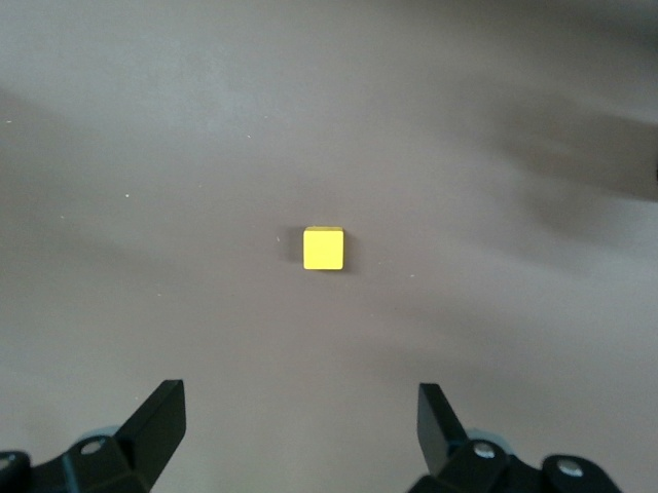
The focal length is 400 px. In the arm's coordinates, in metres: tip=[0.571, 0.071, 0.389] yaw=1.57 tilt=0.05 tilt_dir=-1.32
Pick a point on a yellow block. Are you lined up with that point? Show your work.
Yellow block: at (323, 240)
Going straight down, the gripper lands at: (335, 259)
Offset right in the picture ≈ -0.014 m
Offset up in the picture ≈ 0.024 m
Picture right, in the arm's axes = (cos(yaw), sin(yaw)) = (cos(1.57), sin(1.57)) = (0.001, 1.000)
Picture up, in the arm's axes = (-sin(yaw), cos(yaw)) = (-1.000, 0.001)
Move = offset right × picture right + offset up × picture up = -0.014 × (0.001, 1.000) + 0.024 × (-1.000, 0.001) = (-0.024, -0.014) m
Goal = tip + move = (0.571, 0.071) + (-0.024, -0.014) = (0.547, 0.057) m
Length of the move = √((-0.024)² + (-0.014)²) = 0.028 m
Lined up (within 0.02 m)? 0.028 ≥ 0.02, so no
